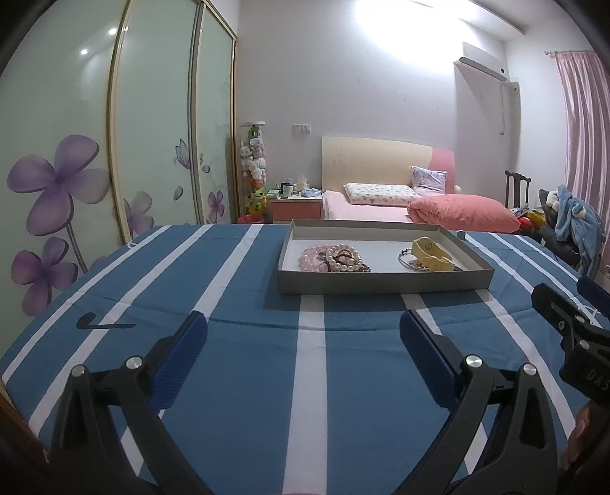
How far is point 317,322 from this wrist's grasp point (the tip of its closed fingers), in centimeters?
12.5

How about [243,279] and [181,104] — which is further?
[181,104]

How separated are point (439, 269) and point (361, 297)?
13.4 centimetres

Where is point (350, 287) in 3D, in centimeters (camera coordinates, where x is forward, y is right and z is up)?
(28.4, 5.7, -4.8)

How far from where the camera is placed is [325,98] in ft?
6.429

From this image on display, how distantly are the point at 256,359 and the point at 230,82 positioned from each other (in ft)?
8.147

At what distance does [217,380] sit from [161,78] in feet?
4.728

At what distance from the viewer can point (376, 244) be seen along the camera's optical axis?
434mm

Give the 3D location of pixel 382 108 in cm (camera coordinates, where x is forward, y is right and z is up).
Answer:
(196.6, 79.2, 141.5)

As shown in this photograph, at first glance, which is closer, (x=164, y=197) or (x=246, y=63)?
(x=164, y=197)

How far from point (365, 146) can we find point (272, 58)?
1.340 meters

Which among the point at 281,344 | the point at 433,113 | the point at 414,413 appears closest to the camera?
the point at 414,413

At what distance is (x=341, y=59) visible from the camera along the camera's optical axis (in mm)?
1774

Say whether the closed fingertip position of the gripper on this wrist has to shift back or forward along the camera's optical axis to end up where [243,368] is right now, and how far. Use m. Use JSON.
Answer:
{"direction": "forward", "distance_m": 0.056}

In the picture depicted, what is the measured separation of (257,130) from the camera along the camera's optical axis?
1957mm

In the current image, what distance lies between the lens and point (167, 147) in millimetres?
1089

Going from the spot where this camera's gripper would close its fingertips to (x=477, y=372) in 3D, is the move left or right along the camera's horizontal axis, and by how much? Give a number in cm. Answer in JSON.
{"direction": "right", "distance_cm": 5.7}

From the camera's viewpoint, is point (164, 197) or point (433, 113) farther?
point (433, 113)

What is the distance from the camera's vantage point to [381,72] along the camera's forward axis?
1804 millimetres

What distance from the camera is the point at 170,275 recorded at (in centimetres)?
33.1

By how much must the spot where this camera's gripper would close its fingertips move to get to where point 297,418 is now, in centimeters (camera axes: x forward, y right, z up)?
(1.2, -0.5, -9.4)

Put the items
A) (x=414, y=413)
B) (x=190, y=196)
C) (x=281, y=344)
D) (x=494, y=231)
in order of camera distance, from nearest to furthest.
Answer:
1. (x=414, y=413)
2. (x=281, y=344)
3. (x=494, y=231)
4. (x=190, y=196)

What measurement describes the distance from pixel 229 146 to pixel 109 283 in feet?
6.834

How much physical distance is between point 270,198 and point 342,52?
1722 mm

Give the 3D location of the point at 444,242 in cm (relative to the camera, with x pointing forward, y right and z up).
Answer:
(42.5, 29.1, 1.2)

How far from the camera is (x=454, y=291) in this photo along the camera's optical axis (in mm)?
285

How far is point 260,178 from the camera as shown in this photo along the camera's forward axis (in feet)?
6.930
